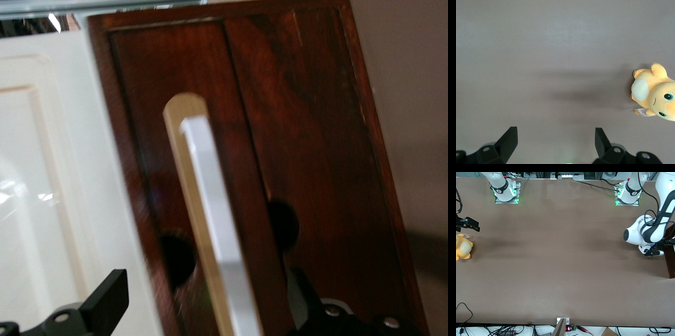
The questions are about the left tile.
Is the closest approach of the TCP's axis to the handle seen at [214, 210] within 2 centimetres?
no
